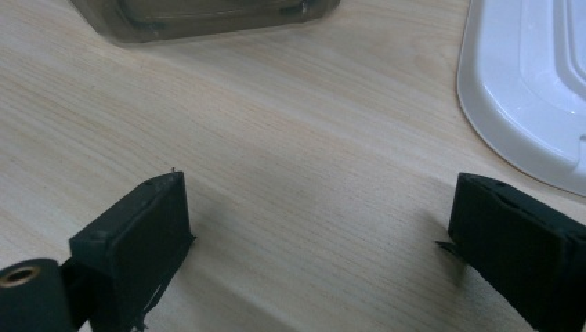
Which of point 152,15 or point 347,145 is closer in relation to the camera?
point 347,145

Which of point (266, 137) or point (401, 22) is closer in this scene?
point (266, 137)

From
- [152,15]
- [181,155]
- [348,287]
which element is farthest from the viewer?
[152,15]

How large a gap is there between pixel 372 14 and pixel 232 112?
9.0cm

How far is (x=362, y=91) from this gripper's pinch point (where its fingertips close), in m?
0.049

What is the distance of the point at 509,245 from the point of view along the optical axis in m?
0.069

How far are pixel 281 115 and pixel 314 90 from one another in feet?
0.063

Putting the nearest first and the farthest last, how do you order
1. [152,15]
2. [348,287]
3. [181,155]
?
[348,287], [181,155], [152,15]

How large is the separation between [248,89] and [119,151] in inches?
2.23

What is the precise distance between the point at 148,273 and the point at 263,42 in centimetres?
11.4

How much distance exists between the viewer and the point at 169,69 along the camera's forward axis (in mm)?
134

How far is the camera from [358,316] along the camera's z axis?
0.089 m

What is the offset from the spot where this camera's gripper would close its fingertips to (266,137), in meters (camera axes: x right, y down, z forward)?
(-0.019, -0.020, 0.005)

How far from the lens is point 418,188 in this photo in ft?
0.354

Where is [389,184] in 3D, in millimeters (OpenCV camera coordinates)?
(35, 6, 109)

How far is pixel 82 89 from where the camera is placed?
0.129 m

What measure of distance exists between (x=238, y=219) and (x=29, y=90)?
11.0 centimetres

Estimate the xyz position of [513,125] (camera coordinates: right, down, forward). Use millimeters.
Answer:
(79, -15, 106)

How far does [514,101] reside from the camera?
0.359ft

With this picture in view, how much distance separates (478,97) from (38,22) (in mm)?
206

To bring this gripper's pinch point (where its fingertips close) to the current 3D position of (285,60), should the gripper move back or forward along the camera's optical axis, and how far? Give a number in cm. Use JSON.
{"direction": "forward", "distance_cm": 2.5}

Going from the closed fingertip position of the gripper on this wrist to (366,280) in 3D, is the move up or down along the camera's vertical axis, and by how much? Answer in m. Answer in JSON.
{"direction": "down", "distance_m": 0.027}

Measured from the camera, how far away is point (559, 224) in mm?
60

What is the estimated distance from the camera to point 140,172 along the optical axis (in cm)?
11.0

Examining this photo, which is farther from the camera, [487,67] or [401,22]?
[401,22]

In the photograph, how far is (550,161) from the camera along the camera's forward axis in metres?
0.102

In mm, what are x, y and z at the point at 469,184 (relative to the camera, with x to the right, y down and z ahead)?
(48, 5, 80)
